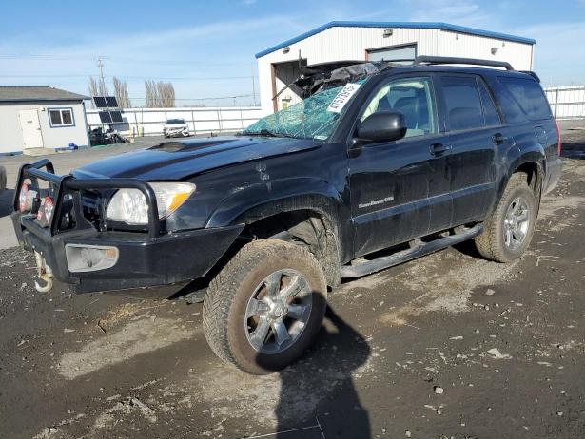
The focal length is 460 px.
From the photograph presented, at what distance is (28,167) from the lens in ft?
11.2

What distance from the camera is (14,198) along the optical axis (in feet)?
11.7

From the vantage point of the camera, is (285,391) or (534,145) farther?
(534,145)

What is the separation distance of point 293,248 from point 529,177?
138 inches

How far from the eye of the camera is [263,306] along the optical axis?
9.70 ft

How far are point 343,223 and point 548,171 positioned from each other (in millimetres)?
3234

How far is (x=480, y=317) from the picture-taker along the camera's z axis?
12.0ft

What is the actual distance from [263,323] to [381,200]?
1290 millimetres

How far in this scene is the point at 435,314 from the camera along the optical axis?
3788 mm

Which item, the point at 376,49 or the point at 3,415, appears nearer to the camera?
the point at 3,415

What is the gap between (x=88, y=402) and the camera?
280 centimetres

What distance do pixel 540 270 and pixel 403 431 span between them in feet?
9.93

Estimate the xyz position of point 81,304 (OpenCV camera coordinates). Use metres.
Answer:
(-1.93, 0.78, 4.24)

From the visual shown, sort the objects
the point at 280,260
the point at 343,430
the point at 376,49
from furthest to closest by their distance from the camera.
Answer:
the point at 376,49, the point at 280,260, the point at 343,430

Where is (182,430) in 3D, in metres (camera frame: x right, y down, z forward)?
(-0.60, 1.15, 2.51)

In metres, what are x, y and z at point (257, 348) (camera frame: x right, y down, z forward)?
(-0.22, 0.82, 2.92)

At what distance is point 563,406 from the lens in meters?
2.55

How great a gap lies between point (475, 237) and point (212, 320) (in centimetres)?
287

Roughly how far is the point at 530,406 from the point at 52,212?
2945 mm

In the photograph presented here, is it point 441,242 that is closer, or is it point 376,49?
point 441,242

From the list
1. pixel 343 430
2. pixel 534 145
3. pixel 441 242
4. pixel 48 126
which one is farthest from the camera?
pixel 48 126

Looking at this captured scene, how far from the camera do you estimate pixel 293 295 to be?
3.12 metres

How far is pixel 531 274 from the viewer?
15.0ft
